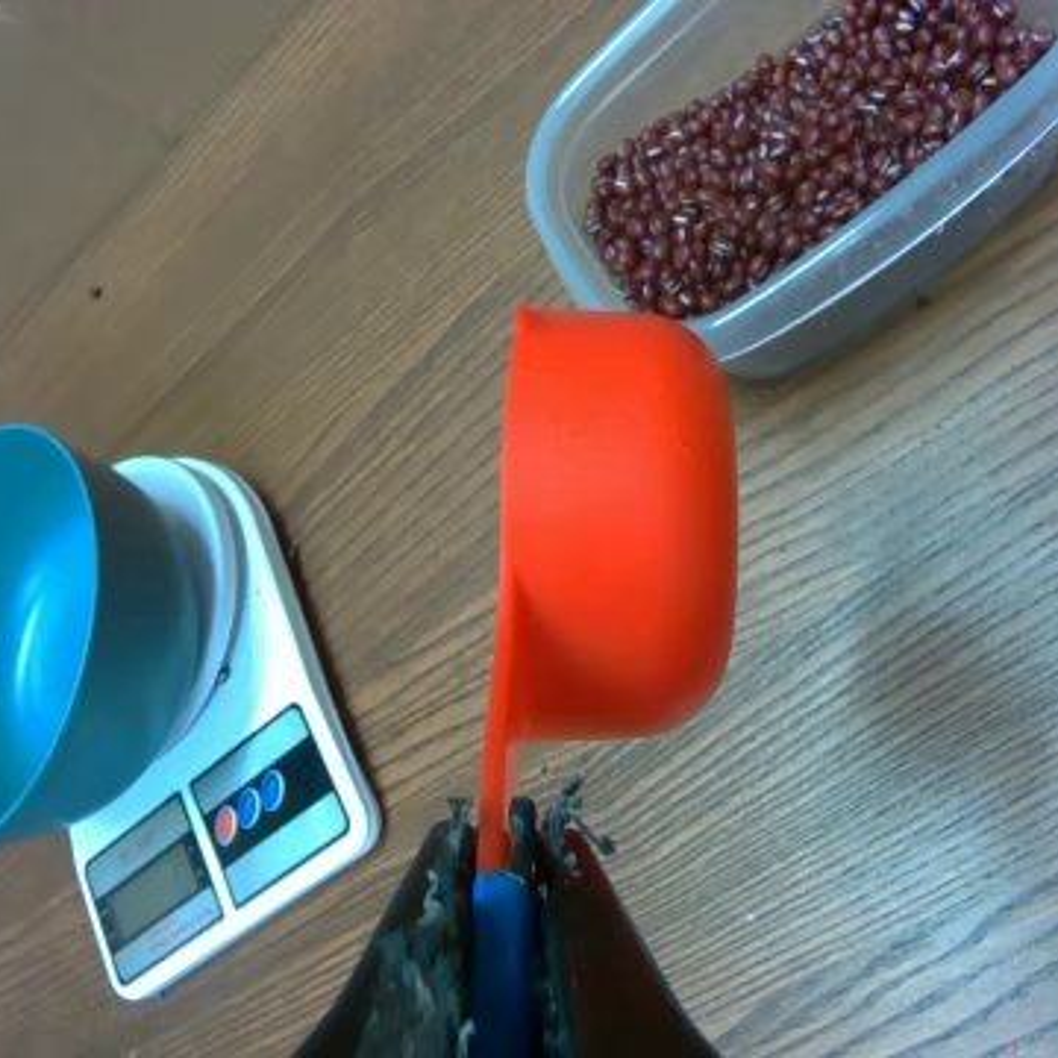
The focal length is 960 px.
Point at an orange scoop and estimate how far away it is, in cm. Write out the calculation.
Location: (615, 421)
Edges: (500, 589), (732, 604)
Size in the image = sqrt((732 - 500)^2 + (604 - 589)^2) = 232 px
True size ≈ 2.5 cm
Depth = focal length * true size / size in the image = 960 * 2.5 / 232 = 10.3 cm
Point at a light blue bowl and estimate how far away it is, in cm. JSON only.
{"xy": [27, 648], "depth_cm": 43.9}
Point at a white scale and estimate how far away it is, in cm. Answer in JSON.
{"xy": [242, 821], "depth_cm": 37.8}
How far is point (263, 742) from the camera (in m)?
0.379
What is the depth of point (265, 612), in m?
0.394
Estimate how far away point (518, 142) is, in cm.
41.6
